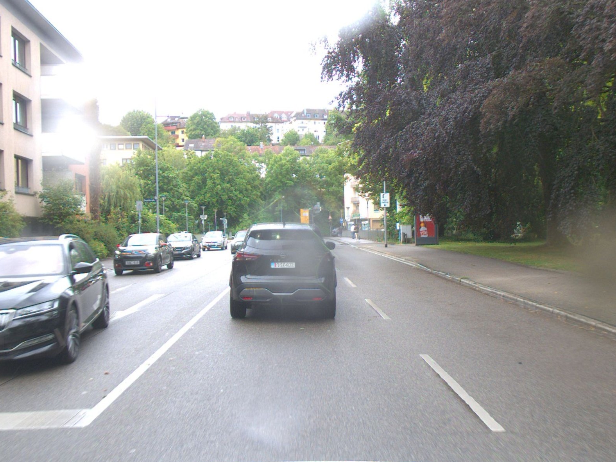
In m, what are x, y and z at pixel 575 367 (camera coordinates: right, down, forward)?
(3.05, 1.48, 7.18)

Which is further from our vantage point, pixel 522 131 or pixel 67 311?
pixel 522 131

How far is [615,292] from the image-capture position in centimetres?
1314

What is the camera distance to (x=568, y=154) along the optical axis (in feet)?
73.6

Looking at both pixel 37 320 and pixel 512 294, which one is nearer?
pixel 37 320

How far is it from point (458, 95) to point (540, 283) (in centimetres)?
850

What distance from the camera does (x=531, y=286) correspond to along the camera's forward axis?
50.5 ft

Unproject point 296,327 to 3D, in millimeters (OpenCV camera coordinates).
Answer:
(-178, 1451, 9935)

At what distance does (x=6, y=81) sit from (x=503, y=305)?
2378 centimetres

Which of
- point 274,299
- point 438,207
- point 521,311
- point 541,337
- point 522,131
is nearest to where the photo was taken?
point 541,337

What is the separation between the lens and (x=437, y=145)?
2127cm

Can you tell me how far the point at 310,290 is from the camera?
392 inches

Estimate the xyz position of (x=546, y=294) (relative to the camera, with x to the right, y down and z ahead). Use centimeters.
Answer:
(517, 133, 1371)

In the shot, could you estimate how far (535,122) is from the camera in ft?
77.8

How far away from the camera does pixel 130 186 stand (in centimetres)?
5478

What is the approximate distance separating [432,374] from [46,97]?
98.8ft

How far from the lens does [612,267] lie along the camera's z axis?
1706cm

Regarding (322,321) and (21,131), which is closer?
(322,321)

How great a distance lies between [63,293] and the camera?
24.6 feet

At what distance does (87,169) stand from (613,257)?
31.2 metres

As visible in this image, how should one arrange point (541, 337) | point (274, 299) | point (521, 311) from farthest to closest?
point (521, 311) → point (274, 299) → point (541, 337)

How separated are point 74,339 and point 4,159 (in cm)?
2263

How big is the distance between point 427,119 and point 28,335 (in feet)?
63.3
